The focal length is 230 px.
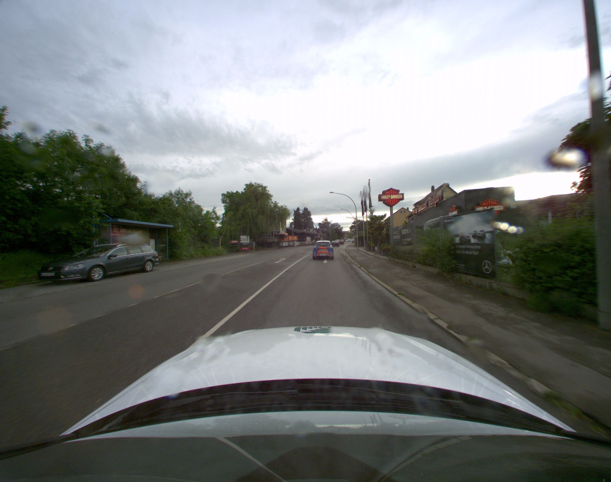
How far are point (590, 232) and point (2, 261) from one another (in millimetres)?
18850

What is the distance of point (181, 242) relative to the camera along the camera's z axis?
20.4m

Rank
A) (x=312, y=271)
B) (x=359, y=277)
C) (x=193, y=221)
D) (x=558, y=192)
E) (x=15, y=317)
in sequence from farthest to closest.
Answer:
(x=193, y=221)
(x=312, y=271)
(x=359, y=277)
(x=15, y=317)
(x=558, y=192)

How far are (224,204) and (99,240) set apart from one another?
135 feet

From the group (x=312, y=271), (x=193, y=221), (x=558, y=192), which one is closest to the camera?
(x=558, y=192)

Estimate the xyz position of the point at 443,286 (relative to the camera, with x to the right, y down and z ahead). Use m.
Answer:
(3.79, 1.31, 6.46)

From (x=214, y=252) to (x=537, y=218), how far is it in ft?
93.1

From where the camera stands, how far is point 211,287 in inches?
287

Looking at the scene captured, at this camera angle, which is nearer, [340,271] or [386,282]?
[386,282]

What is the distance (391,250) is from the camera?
14840 millimetres

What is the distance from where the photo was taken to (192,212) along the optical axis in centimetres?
2516

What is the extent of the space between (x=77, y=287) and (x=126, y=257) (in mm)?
3278

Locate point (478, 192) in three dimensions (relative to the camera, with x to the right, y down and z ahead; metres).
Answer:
(11.56, -3.18, 15.68)

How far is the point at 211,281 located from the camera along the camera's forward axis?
8.50m

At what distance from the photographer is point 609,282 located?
332 cm

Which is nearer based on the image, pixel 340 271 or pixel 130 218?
pixel 340 271

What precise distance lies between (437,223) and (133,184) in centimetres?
1929

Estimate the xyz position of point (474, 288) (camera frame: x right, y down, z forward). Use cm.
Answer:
(429, 126, 596)

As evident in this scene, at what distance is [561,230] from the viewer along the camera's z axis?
13.4 feet

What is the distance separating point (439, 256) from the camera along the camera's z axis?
8.18m

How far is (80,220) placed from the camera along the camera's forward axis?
11.7m

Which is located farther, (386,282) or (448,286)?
(386,282)

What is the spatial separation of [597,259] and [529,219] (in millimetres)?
1700
